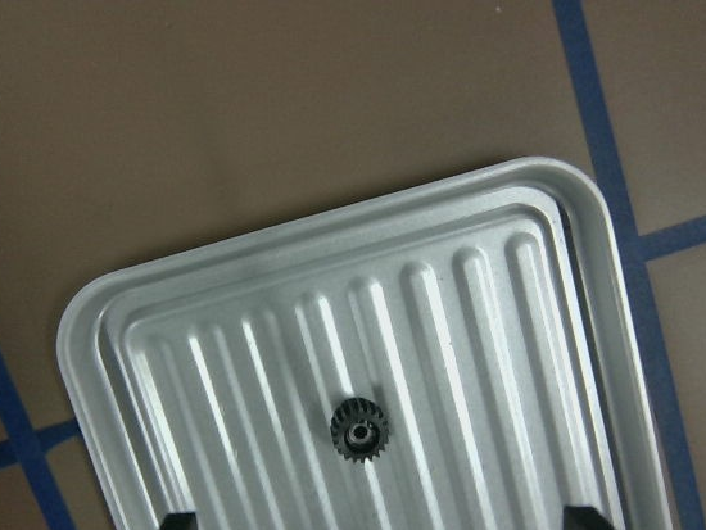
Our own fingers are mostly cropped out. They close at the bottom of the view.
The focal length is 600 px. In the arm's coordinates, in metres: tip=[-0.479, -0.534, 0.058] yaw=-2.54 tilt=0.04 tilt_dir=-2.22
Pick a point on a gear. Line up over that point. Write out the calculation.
Gear: pixel (360, 430)
Where the gripper would land: (360, 452)
Error right in the image ≈ 0.001 m
Error up in the image ≈ 0.007 m
Image right, in the arm's axes = (cos(yaw), sin(yaw)) = (cos(-2.54), sin(-2.54)) = (-0.824, -0.566)
Image up, in the arm's axes = (-sin(yaw), cos(yaw)) = (0.566, -0.824)
Move = error right × image right + error up × image up = 0.001 × (-0.824, -0.566) + 0.007 × (0.566, -0.824) = (0.003, -0.006) m
New position = tip + move = (-0.479, -0.534) + (0.003, -0.006) = (-0.476, -0.540) m
Length of the move = √(0.003² + (-0.006)²) = 0.007 m
Lined up before the move (within 0.02 m)? 0.007 < 0.02, so yes
